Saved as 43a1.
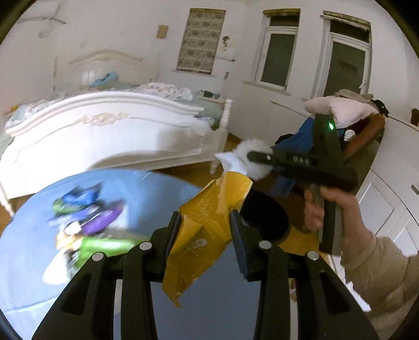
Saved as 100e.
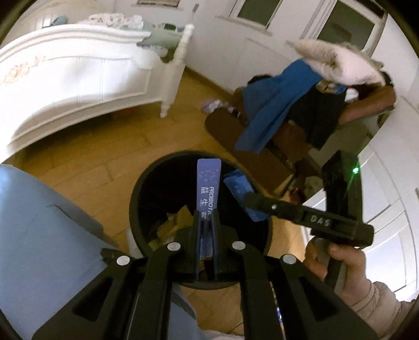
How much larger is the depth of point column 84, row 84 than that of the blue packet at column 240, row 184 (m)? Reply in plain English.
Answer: Around 0.33 meters, I think.
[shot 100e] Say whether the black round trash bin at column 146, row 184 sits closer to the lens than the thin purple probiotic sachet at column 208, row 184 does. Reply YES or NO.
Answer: NO
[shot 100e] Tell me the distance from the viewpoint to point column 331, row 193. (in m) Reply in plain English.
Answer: I'd estimate 0.17 meters.
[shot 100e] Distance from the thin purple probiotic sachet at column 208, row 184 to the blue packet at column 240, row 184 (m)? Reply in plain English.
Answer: Estimated: 0.08 meters.
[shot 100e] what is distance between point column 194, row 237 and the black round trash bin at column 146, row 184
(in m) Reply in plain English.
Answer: Close to 0.22 meters.
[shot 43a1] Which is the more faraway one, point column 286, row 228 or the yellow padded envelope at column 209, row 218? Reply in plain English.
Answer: Point column 286, row 228 is more distant.
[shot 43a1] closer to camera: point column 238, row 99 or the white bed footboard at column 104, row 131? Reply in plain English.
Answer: That's the white bed footboard at column 104, row 131.
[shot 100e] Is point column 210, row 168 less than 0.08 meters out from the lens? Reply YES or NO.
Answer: NO
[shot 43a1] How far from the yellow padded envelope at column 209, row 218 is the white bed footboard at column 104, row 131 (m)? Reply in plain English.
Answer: It comes to 0.93 meters.
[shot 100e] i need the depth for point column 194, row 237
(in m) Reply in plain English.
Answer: It's roughly 0.09 meters from the lens.
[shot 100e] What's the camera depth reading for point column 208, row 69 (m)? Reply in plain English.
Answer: The camera is 1.77 meters from point column 208, row 69.
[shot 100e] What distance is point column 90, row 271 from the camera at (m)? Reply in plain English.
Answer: Approximately 0.08 meters.
